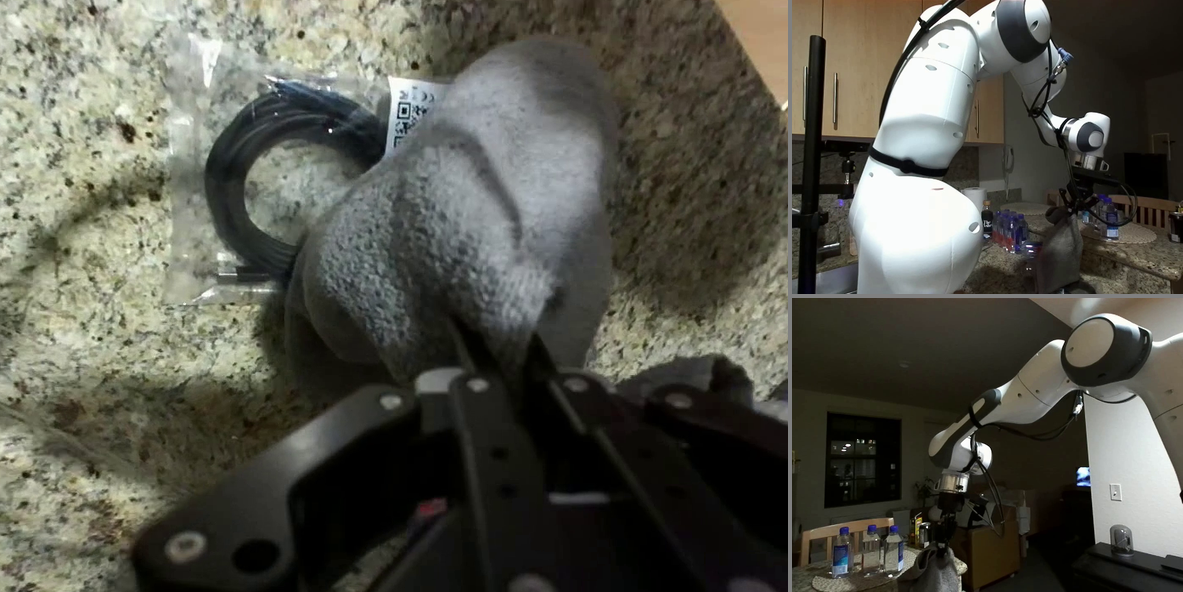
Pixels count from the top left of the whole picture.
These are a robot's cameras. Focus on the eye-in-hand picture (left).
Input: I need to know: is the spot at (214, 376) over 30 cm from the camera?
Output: yes
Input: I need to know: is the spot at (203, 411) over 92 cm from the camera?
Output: no
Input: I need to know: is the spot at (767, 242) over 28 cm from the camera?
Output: yes
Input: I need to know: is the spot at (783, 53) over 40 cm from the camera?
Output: yes
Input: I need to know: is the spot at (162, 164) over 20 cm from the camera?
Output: yes
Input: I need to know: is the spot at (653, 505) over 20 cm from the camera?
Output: no
